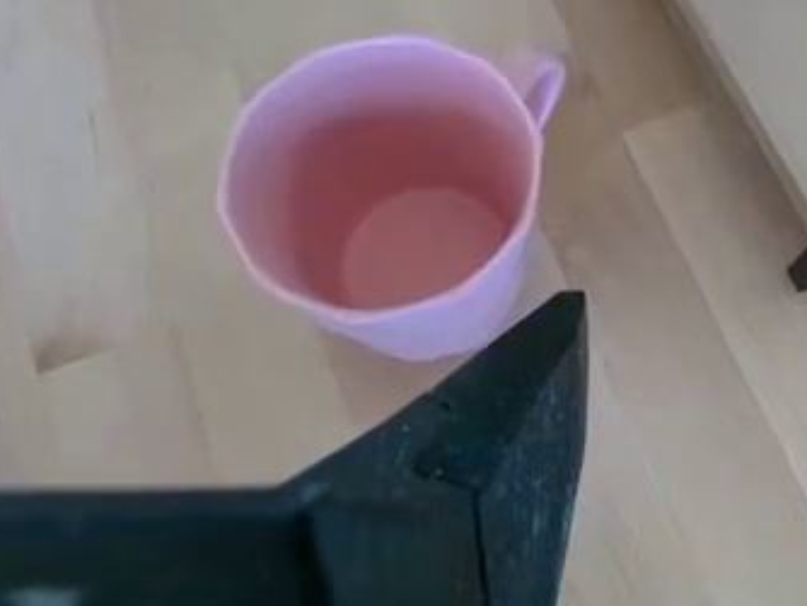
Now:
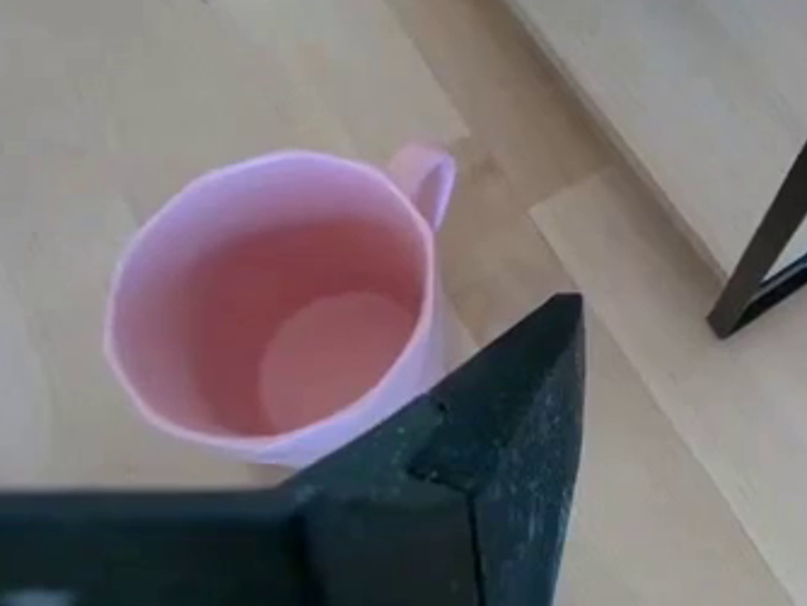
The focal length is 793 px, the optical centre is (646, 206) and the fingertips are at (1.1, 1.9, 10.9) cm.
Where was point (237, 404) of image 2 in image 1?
[327, 276]
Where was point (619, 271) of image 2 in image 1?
[708, 209]
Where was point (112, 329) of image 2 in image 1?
[225, 187]
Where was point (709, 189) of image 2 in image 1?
out of view
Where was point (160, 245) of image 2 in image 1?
[271, 114]
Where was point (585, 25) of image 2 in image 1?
out of view
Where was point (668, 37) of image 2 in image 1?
out of view
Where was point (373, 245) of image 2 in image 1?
[475, 141]
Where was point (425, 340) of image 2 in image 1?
[520, 247]
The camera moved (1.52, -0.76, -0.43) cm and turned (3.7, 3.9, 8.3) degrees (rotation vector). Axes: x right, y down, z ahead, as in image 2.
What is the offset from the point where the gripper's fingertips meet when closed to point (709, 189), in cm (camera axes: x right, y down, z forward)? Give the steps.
In image 1: out of view, so can't triangulate
Estimated depth ≈ 30.9 cm
Right of the camera = (x - centre x) · depth / focal length = (709 - 646) · 30.9 / 793 = 2.5 cm
Down from the camera = (y - centre y) · depth / focal length = (189 - 206) · 30.9 / 793 = -0.7 cm
From the fingertips = (right, down, depth) - fingertips = (2.5, -0.7, 30.9) - (1.1, 1.9, 10.9) = (1.4, -2.6, 20.0) cm
Between the fingers? no
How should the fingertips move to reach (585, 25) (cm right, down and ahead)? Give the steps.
In image 1: out of view, so can't triangulate
Estimated depth ≈ 34.1 cm
Right of the camera = (x - centre x) · depth / focal length = (585 - 646) · 34.1 / 793 = -2.6 cm
Down from the camera = (y - centre y) · depth / focal length = (25 - 206) · 34.1 / 793 = -7.8 cm
From the fingertips = (right, down, depth) - fingertips = (-2.6, -7.8, 34.1) - (1.1, 1.9, 10.9) = (-3.7, -9.7, 23.2) cm
Between the fingers? no
